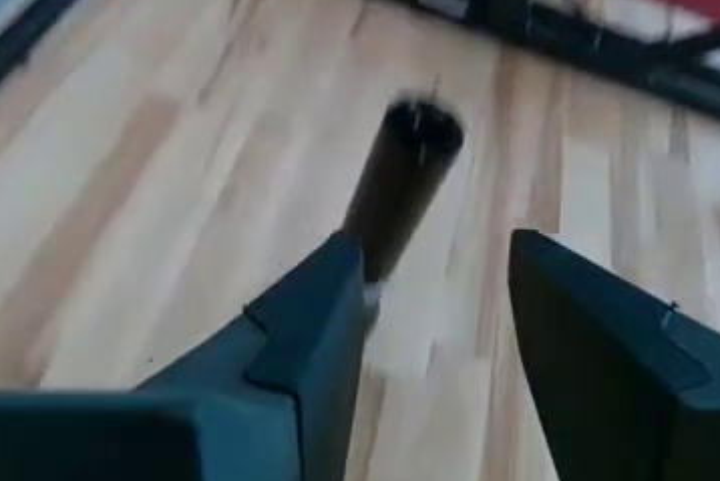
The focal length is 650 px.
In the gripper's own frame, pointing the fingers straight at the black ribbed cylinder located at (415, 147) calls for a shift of 0.003 m right and 0.040 m down.
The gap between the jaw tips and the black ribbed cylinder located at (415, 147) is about 0.173 m.
